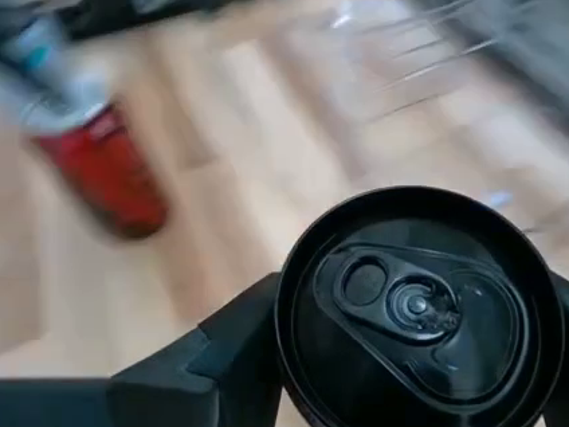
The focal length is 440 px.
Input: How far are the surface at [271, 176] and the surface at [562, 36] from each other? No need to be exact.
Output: 222 cm
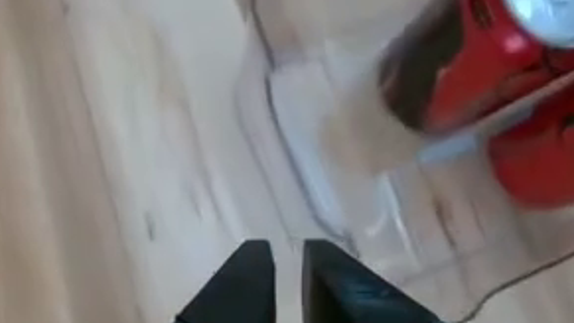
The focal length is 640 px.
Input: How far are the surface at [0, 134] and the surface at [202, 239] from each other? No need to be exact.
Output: 12 cm
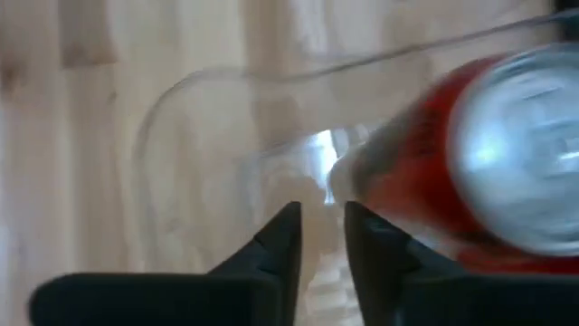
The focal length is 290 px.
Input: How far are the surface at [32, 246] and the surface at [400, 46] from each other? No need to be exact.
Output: 29 cm
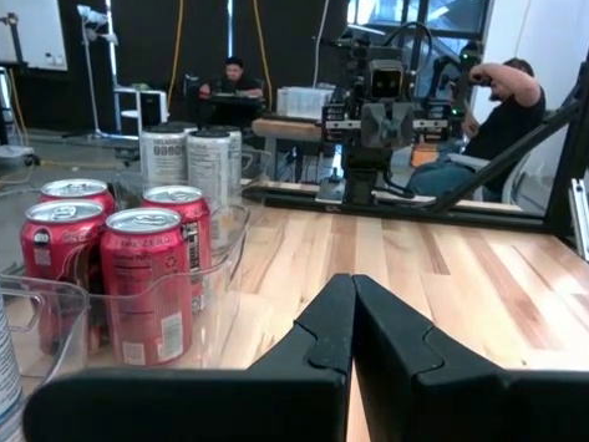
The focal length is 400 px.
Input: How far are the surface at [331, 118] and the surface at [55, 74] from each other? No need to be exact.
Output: 375 cm
